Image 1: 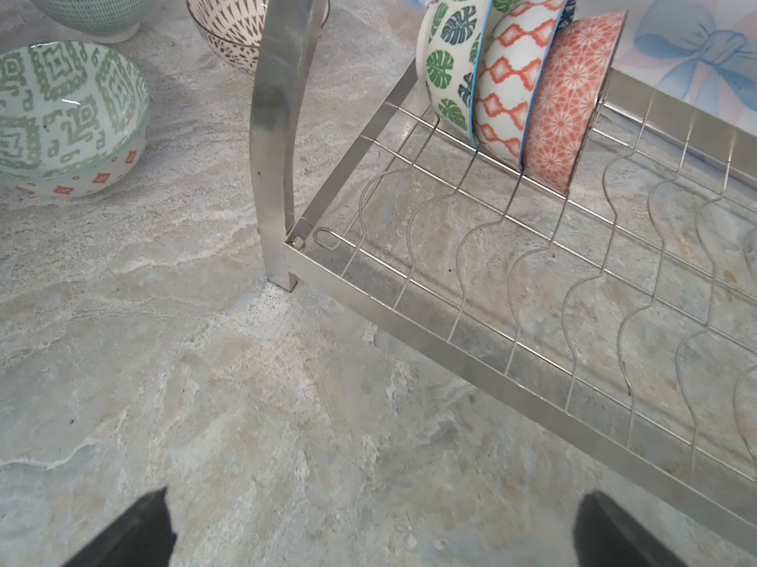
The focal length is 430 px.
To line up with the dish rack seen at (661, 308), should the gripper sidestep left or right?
Right

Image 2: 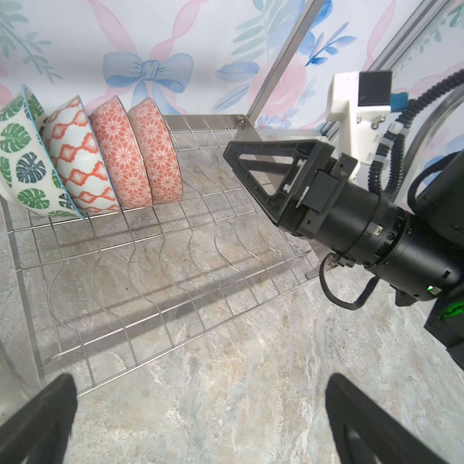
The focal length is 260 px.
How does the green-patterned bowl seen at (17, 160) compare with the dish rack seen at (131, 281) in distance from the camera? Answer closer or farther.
Closer

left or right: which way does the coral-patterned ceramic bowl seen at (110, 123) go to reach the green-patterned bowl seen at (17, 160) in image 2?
Left

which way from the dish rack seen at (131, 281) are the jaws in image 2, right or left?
Right

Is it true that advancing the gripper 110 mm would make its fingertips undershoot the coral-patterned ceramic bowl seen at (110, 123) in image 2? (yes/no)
Yes

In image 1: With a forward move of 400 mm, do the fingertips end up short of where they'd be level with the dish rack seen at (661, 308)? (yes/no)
No

